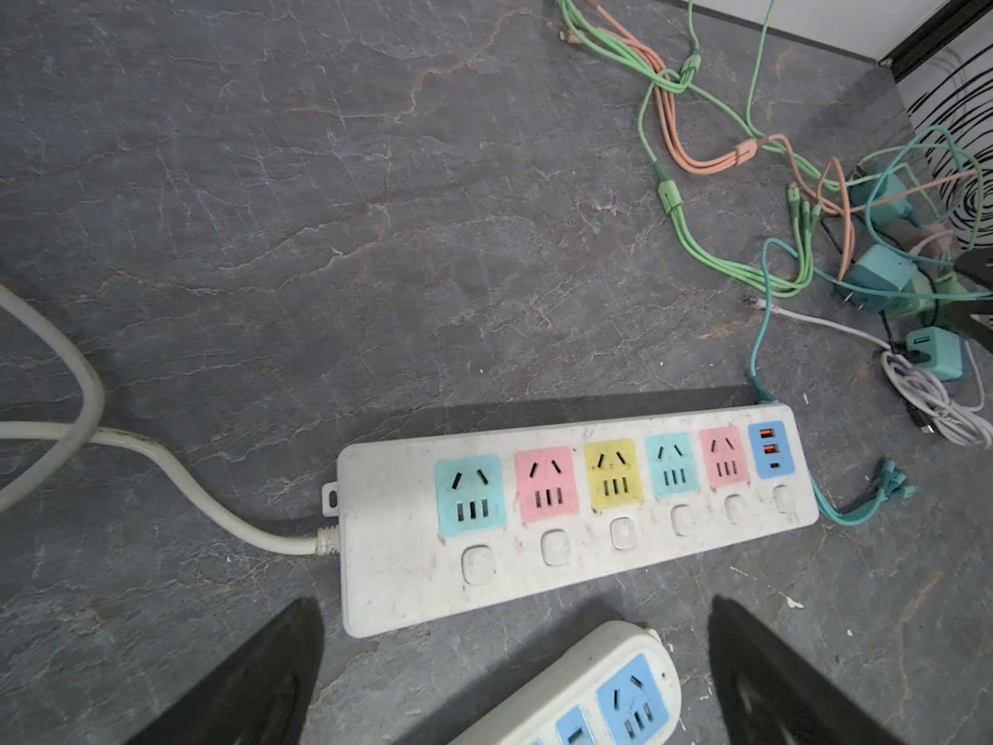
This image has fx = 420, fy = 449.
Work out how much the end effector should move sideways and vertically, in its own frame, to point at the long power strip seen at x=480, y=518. left by 1.6 centimetres; down by 6.3 centimetres
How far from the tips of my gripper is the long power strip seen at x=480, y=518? 11.5 centimetres
